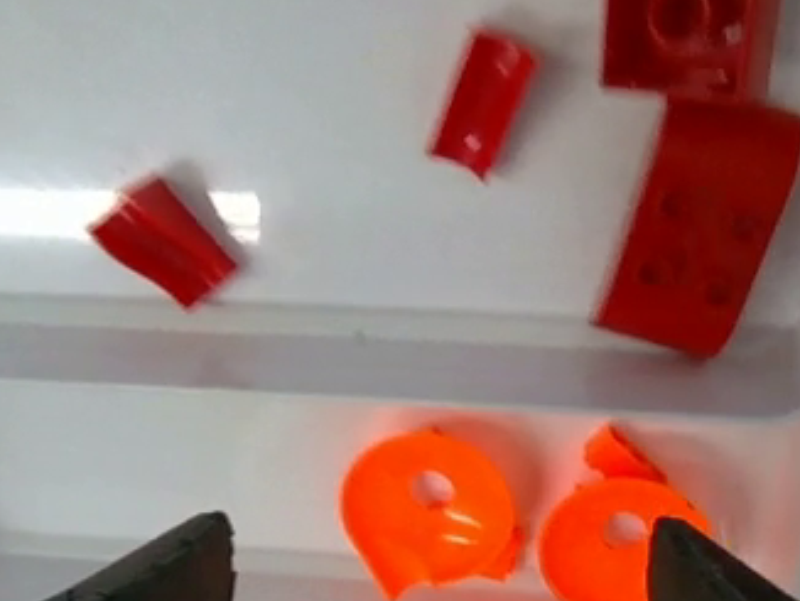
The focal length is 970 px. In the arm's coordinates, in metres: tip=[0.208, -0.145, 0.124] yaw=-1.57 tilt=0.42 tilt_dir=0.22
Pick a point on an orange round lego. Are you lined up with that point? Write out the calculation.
Orange round lego: at (428, 501)
Spot straight below the gripper: (497, 295)
Error right in the picture ≈ -0.018 m
Error up in the picture ≈ -0.058 m
Picture right, in the arm's axes = (cos(yaw), sin(yaw)) = (cos(-1.57), sin(-1.57)) = (0.001, -1.000)
Picture up, in the arm's axes = (-sin(yaw), cos(yaw)) = (1.000, 0.001)
Move = error right * picture right + error up * picture up = -0.018 * (0.001, -1.000) + (-0.058) * (1.000, 0.001) = (-0.058, 0.018) m
Target = tip + move = (0.208, -0.145) + (-0.058, 0.018) = (0.150, -0.127) m
Length of the move = sqrt((-0.058)^2 + 0.018^2) = 0.061 m
Lined up (within 0.02 m)? 0.061 >= 0.02, so no
